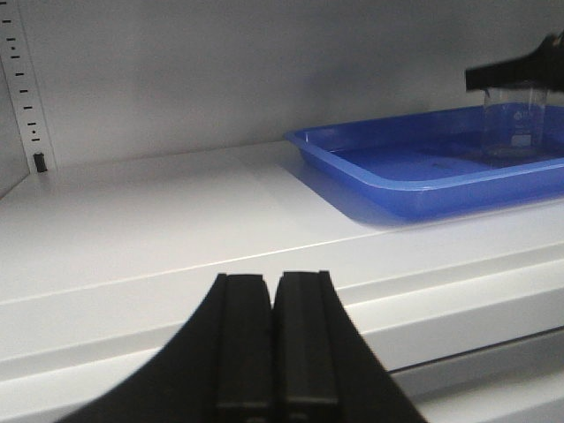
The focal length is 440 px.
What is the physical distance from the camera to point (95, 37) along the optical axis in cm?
52.0

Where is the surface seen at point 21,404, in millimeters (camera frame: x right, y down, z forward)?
(-108, 80, 183)

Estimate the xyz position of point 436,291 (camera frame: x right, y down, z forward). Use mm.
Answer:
(81, 42, 235)

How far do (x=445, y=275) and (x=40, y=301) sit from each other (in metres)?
0.228

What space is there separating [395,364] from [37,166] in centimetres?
50.1

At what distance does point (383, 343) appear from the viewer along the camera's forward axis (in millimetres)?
215

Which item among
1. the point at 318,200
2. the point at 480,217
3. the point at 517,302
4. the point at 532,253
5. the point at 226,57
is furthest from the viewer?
the point at 226,57

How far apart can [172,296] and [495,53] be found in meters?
0.642

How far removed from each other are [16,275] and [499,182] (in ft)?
1.049

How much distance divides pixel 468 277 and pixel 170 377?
0.680 ft

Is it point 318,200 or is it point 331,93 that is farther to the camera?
point 331,93

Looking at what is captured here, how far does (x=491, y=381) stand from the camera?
243 millimetres

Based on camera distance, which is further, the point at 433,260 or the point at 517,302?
the point at 433,260

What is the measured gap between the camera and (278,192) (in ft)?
1.289

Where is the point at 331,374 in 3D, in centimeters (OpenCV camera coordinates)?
(0.9, 2.9, 7.9)

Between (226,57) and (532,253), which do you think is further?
(226,57)

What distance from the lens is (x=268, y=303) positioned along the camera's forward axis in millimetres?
102

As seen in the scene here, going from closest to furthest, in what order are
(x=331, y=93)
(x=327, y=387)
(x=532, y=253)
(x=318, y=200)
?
(x=327, y=387)
(x=532, y=253)
(x=318, y=200)
(x=331, y=93)

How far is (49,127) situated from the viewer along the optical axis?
0.537 m

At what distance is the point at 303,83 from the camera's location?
1.985ft

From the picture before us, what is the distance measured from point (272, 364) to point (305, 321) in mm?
13

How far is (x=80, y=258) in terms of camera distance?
11.73 inches

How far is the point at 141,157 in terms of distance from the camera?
0.579 m
